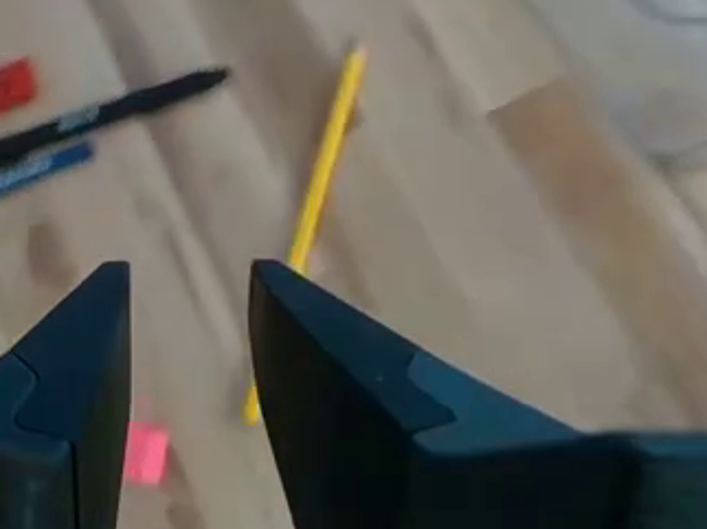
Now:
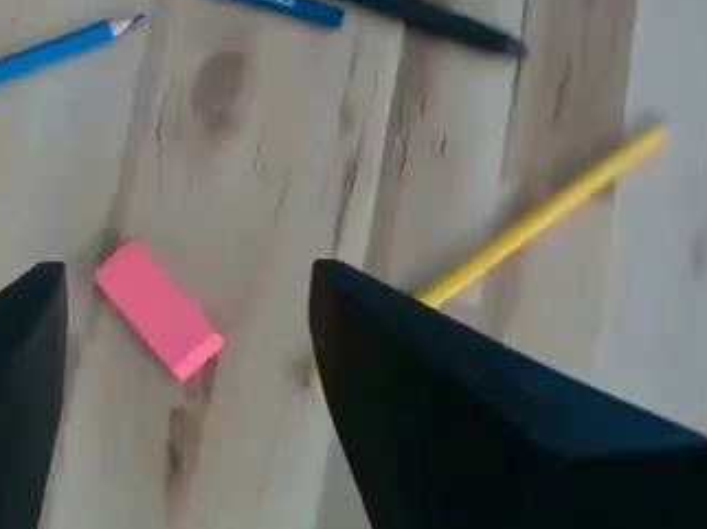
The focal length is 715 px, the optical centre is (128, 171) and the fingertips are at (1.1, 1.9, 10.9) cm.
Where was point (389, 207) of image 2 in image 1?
[213, 242]
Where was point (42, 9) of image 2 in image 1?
out of view
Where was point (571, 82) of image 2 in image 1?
[274, 64]
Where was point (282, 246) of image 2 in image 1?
[158, 329]
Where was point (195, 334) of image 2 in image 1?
[143, 445]
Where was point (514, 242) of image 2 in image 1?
[317, 199]
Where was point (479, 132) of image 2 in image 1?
[236, 147]
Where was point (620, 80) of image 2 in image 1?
[309, 33]
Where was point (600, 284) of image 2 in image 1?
[399, 183]
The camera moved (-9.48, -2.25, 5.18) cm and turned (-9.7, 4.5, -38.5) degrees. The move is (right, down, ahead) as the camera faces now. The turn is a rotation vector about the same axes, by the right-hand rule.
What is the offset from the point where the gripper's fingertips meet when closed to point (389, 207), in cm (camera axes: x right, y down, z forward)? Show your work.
Match in image 1: (213, 242)
Lens distortion: small
With the camera's turn undone = (213, 242) rotated by (9.7, -4.5, 38.5) degrees = (137, 148)
Parallax in x = 137 − 389 = -252 px
Pixels from centre = 137 − 128 = 9 px
Depth = (focal length × move right − pixels from centre × move ahead) / parallax = (715 × (-9.48) − 9 × 5.18) / (-252) = (-6778.2 − 46.62) / (-252) = -6824.82 / (-252) = 27.1 cm
Right of the camera = (x − centre x) × depth / focal length = (389 − 128) × 27.1 / 715 = 9.9 cm
Down from the camera = (y − centre y) × depth / focal length = (207 − 171) × 27.1 / 715 = 1.4 cm
Offset = (right, down, depth) − fingertips = (9.9, 1.4, 27.1) − (1.1, 1.9, 10.9) = (8.8, -0.5, 16.2) cm
Between the fingers? no
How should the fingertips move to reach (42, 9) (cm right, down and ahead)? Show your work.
Match in image 1: out of view, so can't triangulate
Estimated depth ≈ 27.6 cm
Right of the camera = (x − centre x) × depth / focal length = (42 − 128) × 27.6 / 715 = -3.3 cm
Down from the camera = (y − centre y) × depth / focal length = (9 − 171) × 27.6 / 715 = -6.3 cm
Offset = (right, down, depth) − fingertips = (-3.3, -6.3, 27.6) − (1.1, 1.9, 10.9) = (-4.4, -8.2, 16.7) cm
Between the fingers? no
